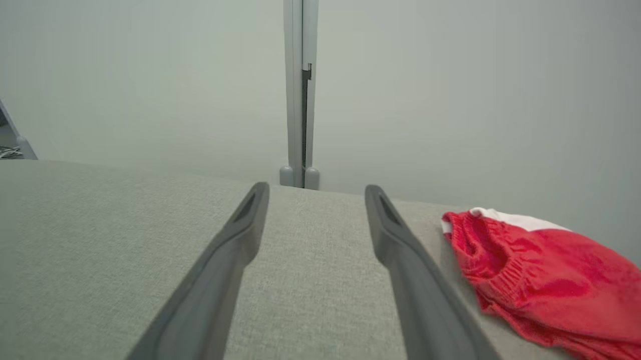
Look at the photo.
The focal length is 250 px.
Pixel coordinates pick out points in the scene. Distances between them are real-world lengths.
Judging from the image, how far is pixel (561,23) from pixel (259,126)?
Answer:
around 62.3 cm
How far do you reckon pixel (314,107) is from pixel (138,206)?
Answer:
around 39.0 cm
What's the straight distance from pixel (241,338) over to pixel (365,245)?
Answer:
around 14.5 cm
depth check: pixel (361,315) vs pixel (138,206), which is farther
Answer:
pixel (138,206)
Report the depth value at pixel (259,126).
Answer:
around 60.1 cm
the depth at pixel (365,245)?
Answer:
around 26.1 cm
